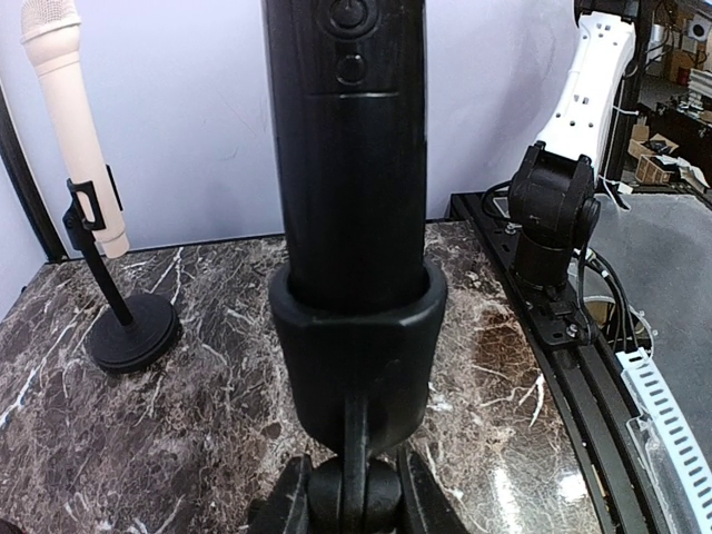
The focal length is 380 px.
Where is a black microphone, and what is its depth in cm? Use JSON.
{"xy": [347, 58], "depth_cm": 5.7}
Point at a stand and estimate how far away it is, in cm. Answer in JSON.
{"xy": [135, 333], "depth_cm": 35.9}
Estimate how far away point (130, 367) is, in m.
0.34
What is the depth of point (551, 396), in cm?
28.6
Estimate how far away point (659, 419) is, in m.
0.24
